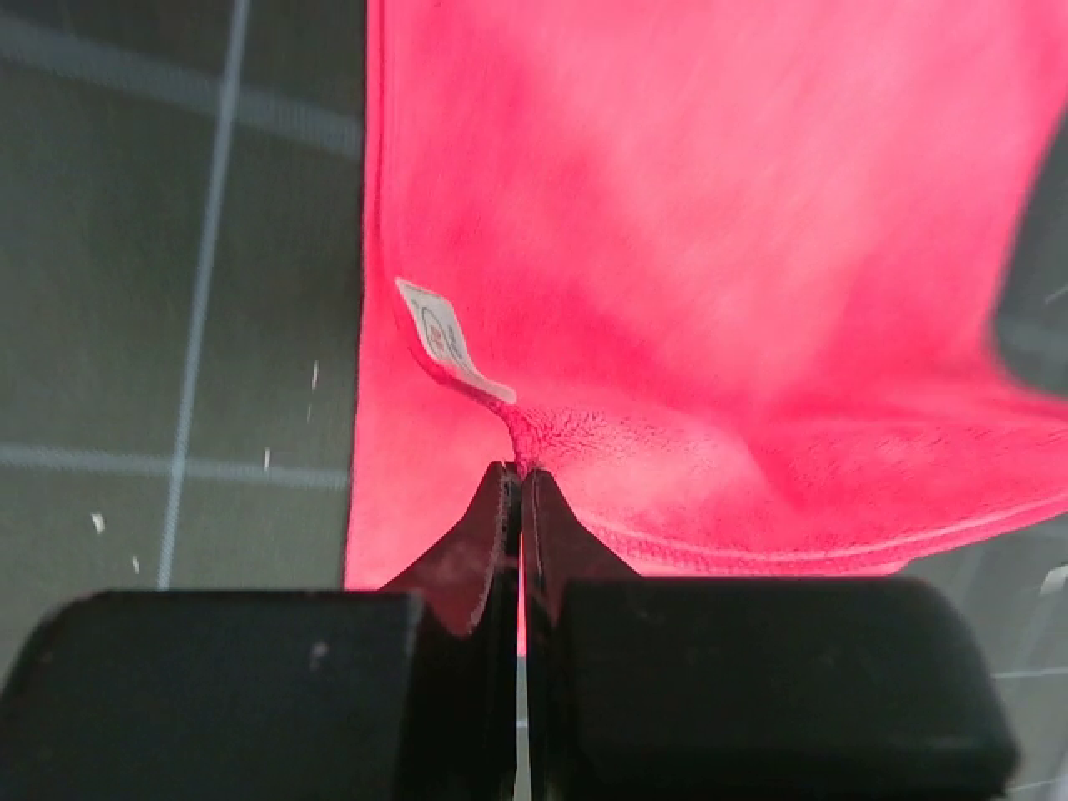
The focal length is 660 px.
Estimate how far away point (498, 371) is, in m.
0.222
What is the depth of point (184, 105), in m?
0.173
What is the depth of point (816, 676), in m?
0.032
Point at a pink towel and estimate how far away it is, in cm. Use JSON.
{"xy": [695, 241], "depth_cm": 24.0}
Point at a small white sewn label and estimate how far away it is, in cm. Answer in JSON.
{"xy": [436, 321], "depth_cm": 20.4}
